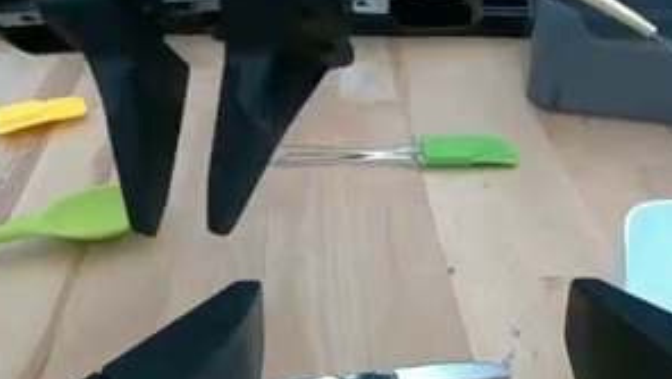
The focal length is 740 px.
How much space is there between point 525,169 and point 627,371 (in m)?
0.384

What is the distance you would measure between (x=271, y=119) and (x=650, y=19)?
0.508 m

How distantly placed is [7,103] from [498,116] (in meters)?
0.340

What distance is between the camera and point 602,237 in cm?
40.6

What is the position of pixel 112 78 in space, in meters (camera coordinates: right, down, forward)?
(-0.072, -0.036, 0.237)

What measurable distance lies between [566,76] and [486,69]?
8.6cm

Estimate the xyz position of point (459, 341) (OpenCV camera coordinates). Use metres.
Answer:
(0.057, 0.070, 0.338)

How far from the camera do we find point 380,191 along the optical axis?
0.434 meters

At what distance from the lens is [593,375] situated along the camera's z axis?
0.096 metres

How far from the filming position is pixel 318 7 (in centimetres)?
21.9

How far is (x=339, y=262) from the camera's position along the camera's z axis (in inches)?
14.99

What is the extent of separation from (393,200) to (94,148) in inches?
7.54

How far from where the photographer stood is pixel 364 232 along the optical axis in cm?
40.1

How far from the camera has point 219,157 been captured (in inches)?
8.95

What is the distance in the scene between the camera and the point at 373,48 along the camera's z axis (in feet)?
1.967

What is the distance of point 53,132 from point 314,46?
29.9cm

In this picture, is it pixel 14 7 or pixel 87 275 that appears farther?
pixel 87 275

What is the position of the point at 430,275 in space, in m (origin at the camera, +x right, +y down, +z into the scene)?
(0.048, 0.044, 0.374)

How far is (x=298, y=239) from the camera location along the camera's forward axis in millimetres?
396

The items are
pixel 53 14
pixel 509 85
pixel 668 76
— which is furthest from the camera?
pixel 509 85

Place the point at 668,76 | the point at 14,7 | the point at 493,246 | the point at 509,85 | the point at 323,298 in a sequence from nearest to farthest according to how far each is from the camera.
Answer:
the point at 14,7
the point at 323,298
the point at 493,246
the point at 668,76
the point at 509,85

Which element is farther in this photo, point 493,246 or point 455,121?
point 455,121

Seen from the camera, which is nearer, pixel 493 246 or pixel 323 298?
pixel 323 298
